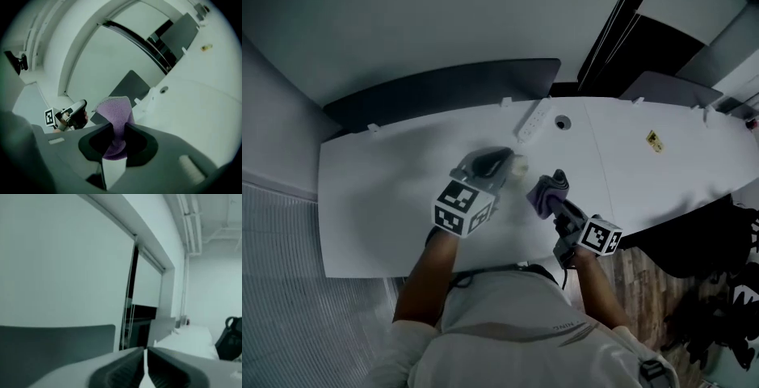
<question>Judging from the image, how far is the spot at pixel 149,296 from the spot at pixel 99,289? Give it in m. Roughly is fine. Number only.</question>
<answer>0.8</answer>
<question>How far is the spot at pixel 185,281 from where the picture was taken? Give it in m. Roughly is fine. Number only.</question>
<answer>2.2</answer>
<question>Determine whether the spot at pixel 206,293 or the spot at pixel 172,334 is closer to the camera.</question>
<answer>spot at pixel 172,334</answer>
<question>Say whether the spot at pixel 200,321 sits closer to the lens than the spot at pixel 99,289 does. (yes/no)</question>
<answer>No</answer>
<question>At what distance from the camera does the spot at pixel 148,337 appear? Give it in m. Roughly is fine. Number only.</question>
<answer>0.7</answer>
